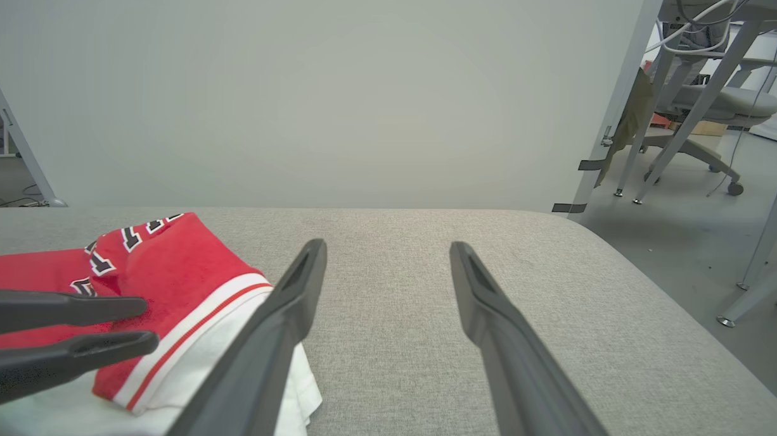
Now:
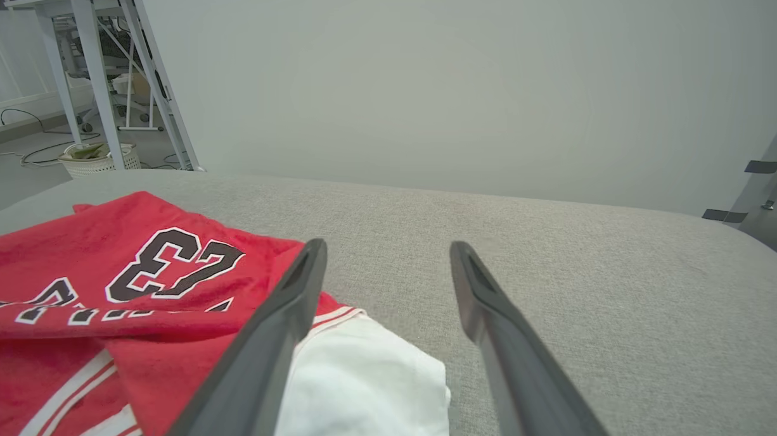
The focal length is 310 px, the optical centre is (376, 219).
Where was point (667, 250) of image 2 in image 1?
[503, 246]
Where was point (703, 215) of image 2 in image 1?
[552, 209]
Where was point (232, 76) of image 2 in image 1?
[85, 96]
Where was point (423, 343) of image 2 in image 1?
hidden
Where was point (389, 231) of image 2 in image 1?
[246, 258]
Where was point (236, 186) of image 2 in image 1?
[78, 223]
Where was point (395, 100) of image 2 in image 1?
[271, 119]
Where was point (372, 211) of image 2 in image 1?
[234, 236]
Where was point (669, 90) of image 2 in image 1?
[508, 105]
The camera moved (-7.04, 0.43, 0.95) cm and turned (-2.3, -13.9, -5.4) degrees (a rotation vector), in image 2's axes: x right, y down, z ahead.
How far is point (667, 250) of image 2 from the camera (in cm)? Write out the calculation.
Same point in image 1: (503, 246)
Lens distortion: too large to triangulate
Depth ~ 30.8 cm
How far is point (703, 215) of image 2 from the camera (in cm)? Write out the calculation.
Same point in image 1: (552, 209)
Lens distortion: too large to triangulate
Depth ~ 52.0 cm
